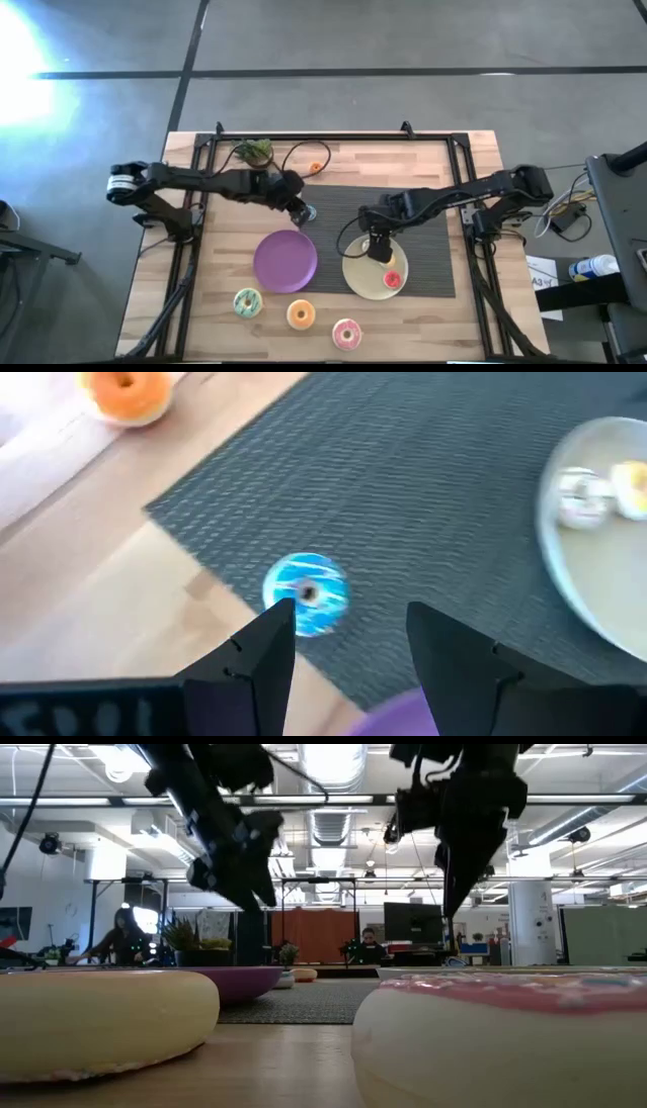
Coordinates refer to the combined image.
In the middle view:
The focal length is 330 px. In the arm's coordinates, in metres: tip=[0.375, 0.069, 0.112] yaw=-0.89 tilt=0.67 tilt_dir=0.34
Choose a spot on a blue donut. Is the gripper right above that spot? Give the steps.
Blue donut: at (305, 593)
Spot straight below the gripper: (305, 629)
Offset right in the image ~ 0.000 m
Offset up in the image ~ 0.021 m
Image right, in the arm's axes = (cos(yaw), sin(yaw)) = (cos(-0.89), sin(-0.89)) = (0.629, -0.777)
Image up, in the arm's axes = (-sin(yaw), cos(yaw)) = (0.777, 0.629)
Move = offset right * image right + offset up * image up = 0.000 * (0.629, -0.777) + 0.021 * (0.777, 0.629) = (0.016, 0.013) m
New position = tip + move = (0.375, 0.069) + (0.016, 0.013) = (0.391, 0.082) m
Distance to move = sqrt(0.016**2 + 0.013**2) = 0.021 m
Lined up (within 0.02 m)? 0.021 >= 0.02, so no
